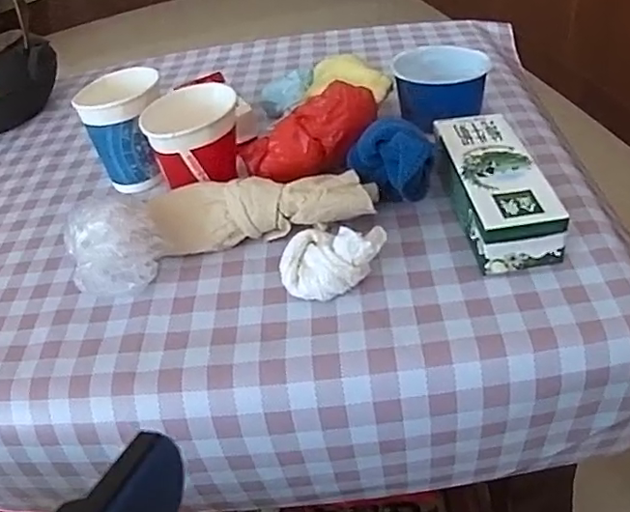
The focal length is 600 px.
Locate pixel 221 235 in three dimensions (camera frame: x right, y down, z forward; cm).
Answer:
(-6.1, -1.3, 38.1)

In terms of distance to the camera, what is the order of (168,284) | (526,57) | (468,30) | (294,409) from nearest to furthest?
(294,409) < (168,284) < (468,30) < (526,57)

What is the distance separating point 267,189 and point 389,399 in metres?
0.152

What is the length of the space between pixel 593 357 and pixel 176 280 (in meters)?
0.260

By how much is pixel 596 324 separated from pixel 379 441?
0.454ft

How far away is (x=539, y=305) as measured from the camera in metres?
0.317

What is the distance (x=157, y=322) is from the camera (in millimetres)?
352

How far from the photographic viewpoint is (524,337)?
0.301 m

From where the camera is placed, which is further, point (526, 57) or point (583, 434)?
point (526, 57)

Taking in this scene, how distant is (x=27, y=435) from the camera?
31.8cm

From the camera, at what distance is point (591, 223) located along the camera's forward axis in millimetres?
363

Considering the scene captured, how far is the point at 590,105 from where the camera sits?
4.419 feet

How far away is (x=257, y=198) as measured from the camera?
1.216 feet

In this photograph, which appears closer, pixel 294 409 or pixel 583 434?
pixel 294 409

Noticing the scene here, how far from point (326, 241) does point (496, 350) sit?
4.54 inches

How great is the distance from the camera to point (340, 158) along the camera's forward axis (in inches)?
16.21

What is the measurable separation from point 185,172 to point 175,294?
0.266ft

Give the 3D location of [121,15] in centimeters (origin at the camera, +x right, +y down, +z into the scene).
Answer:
(-96.8, -113.4, 257.3)

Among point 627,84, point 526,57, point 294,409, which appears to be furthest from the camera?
point 526,57

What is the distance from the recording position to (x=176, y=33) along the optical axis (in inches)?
86.78

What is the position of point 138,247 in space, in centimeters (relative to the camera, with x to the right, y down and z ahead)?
(-10.7, -0.5, 34.7)

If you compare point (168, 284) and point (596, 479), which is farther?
point (596, 479)

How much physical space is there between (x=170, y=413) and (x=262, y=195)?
145 millimetres
